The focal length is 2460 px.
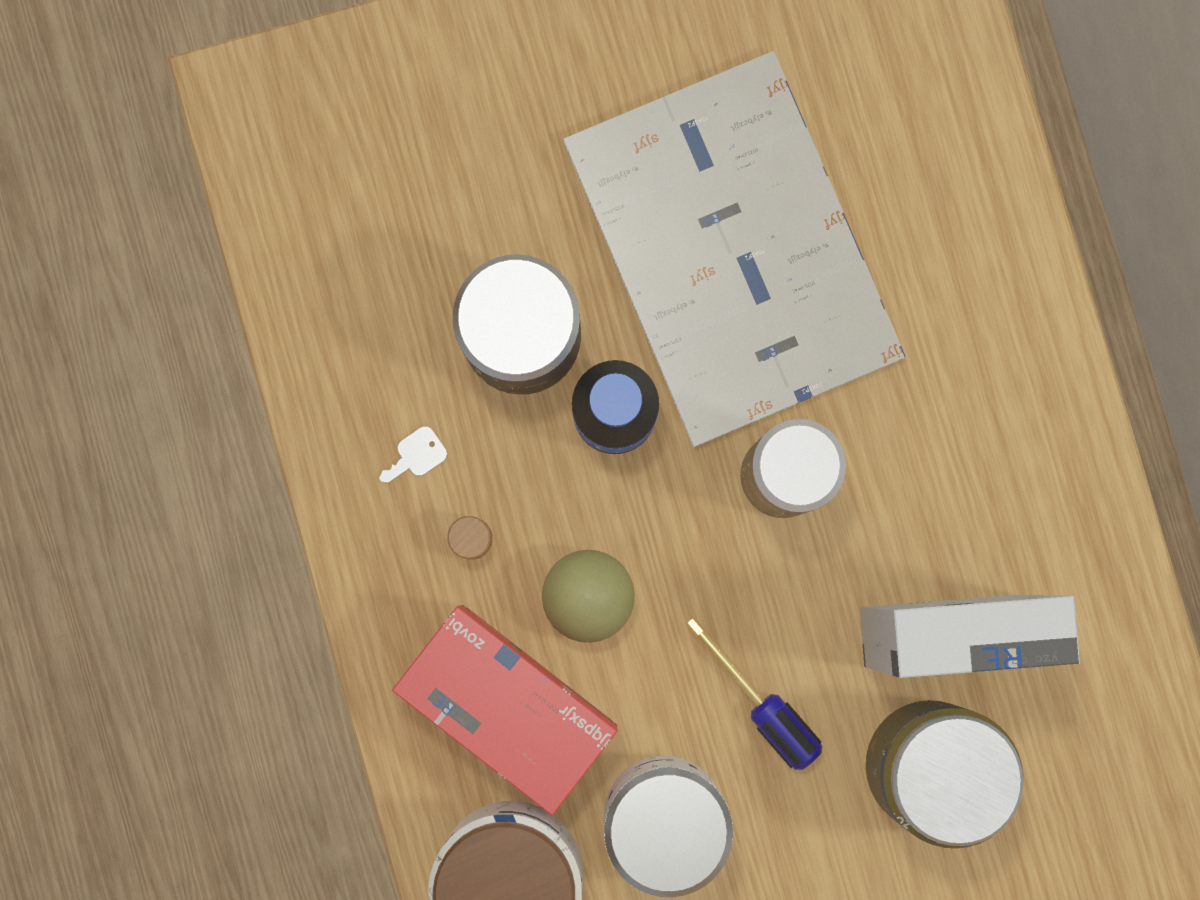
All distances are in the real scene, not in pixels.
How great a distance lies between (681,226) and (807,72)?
0.13m

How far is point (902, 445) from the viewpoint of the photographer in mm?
1530

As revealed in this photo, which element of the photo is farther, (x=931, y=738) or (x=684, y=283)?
(x=684, y=283)

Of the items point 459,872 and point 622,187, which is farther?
point 622,187

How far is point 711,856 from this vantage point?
140.6cm

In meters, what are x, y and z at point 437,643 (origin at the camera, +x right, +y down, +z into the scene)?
(-0.096, 0.114, 1.448)

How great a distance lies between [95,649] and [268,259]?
2.518ft

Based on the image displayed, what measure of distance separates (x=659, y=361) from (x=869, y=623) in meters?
0.21

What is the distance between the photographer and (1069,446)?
1.53 metres

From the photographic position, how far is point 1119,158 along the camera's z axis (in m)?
2.12

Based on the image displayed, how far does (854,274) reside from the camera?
1.52 metres

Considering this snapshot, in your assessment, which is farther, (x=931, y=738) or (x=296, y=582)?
(x=296, y=582)

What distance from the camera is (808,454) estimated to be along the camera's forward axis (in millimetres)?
1395

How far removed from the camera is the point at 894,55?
5.063 ft

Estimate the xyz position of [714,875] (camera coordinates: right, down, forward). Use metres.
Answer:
(0.066, 0.244, 1.409)

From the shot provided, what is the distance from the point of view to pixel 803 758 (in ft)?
4.91

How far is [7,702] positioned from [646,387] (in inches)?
38.23
